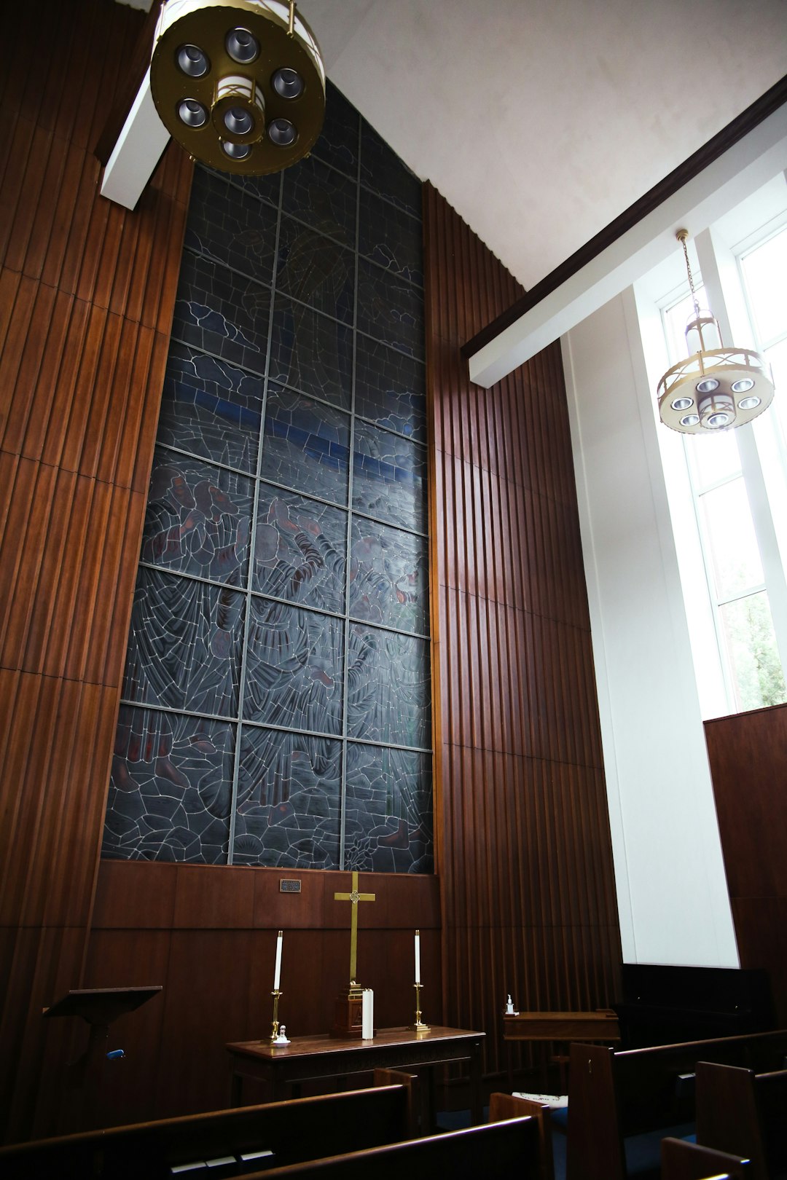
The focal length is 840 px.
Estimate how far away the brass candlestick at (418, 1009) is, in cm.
481.2
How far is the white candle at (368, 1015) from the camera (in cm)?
451.6
